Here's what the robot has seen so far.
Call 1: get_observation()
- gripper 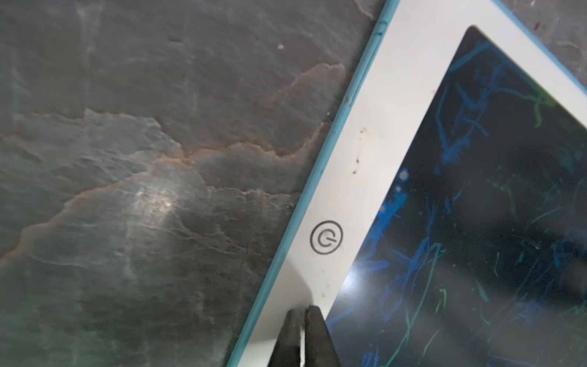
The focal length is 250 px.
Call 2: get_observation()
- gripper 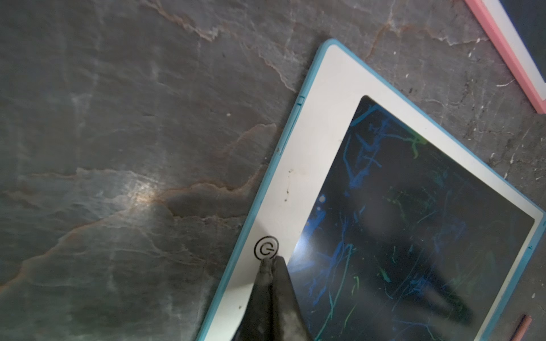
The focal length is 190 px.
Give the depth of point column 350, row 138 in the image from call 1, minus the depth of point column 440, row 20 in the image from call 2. -2.3cm
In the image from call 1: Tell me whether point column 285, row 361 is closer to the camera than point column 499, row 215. yes
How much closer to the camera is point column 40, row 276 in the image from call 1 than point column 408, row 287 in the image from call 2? 6.0cm
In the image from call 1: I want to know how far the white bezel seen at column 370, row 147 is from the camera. ~8.7cm
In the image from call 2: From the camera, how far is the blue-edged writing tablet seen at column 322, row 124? ~9.3cm
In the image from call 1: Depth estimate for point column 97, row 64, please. ~7.0cm
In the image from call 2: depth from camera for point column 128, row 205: ~7.8cm
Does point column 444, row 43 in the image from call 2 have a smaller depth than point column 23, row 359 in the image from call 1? no
